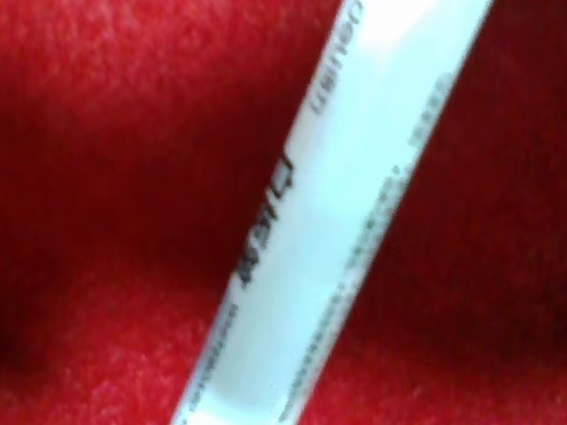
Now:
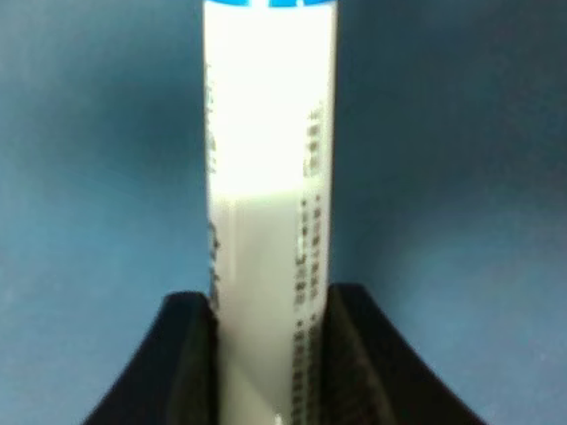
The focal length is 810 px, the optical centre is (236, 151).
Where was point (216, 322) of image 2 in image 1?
on the gripper
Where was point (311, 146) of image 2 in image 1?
moved
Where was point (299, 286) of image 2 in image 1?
moved
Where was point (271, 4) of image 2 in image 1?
moved
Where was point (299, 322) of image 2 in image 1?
moved
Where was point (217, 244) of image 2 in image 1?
moved
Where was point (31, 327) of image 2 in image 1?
out of view
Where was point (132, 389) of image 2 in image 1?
on the gripper
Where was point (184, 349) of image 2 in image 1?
on the gripper
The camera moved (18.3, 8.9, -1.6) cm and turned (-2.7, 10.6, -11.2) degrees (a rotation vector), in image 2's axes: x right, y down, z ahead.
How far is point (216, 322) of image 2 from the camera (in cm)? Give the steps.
Same point in image 1: it moves with the camera, so can't triangulate
Depth ≈ 10.2 cm
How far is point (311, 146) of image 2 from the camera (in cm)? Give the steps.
Same point in image 1: it moved, so can't triangulate
Depth ≈ 9.1 cm
